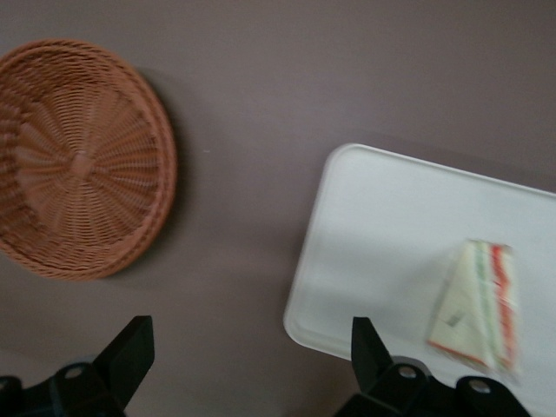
Measured from the fingertips, the sandwich at (479, 305) is 13.8 in away.
